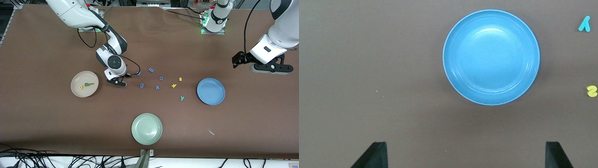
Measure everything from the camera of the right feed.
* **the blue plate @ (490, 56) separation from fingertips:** 0.403 m
